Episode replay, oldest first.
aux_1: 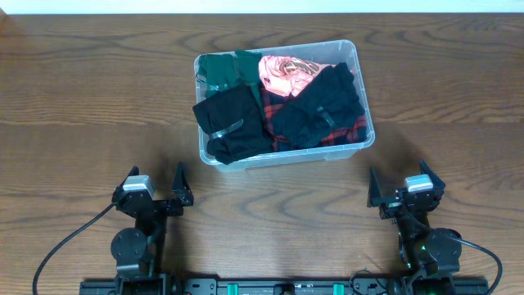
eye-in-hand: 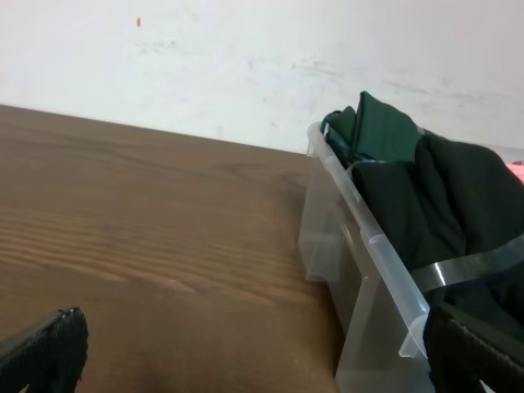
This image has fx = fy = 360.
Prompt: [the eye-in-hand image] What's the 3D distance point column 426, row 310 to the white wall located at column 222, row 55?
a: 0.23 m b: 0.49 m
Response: b: 0.49 m

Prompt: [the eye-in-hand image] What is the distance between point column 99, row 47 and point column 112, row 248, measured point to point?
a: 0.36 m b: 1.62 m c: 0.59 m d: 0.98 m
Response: a: 0.36 m

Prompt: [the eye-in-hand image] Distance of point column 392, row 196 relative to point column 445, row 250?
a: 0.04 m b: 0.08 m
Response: a: 0.04 m

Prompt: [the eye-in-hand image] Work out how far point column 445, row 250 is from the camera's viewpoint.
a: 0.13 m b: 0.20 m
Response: b: 0.20 m

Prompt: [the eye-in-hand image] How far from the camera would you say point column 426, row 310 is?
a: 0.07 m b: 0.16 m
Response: b: 0.16 m

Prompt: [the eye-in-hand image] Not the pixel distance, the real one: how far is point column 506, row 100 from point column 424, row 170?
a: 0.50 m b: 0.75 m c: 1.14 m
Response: a: 0.50 m

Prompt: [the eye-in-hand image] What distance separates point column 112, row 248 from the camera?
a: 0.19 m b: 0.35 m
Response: b: 0.35 m

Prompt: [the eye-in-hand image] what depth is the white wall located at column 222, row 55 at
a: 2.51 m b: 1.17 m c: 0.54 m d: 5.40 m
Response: c: 0.54 m

